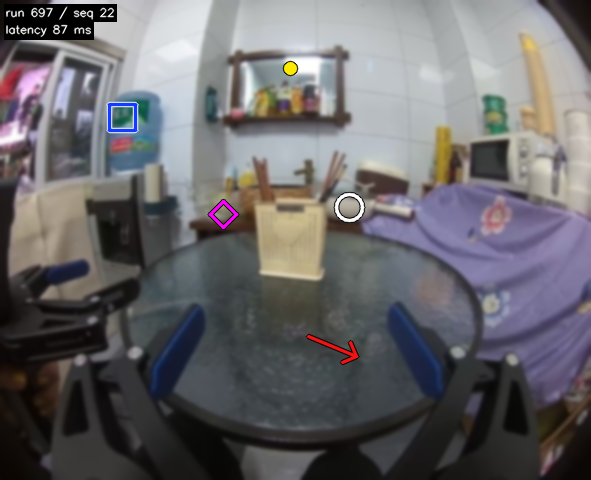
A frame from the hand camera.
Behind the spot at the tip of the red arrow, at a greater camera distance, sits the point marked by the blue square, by 18 inches.
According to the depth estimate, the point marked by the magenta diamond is 41 inches from the camera.
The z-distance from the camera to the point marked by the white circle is 37 inches.
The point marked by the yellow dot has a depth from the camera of 46 inches.
